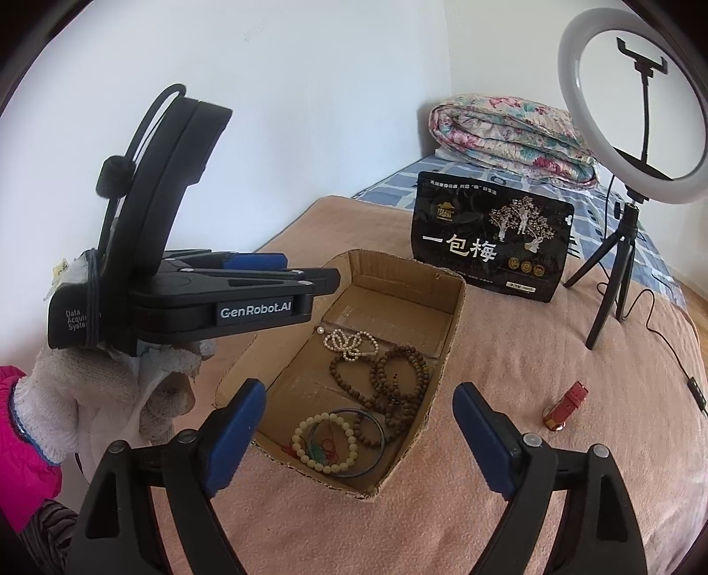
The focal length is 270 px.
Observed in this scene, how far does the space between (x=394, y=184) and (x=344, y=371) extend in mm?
662

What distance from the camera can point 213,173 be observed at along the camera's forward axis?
1.254 ft

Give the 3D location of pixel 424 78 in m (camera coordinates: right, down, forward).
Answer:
(0.286, -0.953, 0.813)

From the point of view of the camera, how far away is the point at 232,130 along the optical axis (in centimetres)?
37.1

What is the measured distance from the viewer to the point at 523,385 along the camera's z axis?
0.846ft

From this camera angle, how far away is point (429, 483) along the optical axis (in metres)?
0.20

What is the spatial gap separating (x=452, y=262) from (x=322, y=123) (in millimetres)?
450

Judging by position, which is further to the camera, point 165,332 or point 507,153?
point 507,153

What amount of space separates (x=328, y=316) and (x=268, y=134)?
38.5 cm

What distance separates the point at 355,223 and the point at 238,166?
0.26 m

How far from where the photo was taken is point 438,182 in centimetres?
34.8

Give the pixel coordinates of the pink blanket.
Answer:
[486,538]

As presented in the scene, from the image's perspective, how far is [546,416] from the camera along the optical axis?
0.21 m

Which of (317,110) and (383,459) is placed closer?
(383,459)

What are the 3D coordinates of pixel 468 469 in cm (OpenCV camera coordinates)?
(10.4, 15.1, 20.4)

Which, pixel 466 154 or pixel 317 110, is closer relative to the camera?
pixel 317 110

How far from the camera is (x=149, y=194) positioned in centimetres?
7.3

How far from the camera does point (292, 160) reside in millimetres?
514
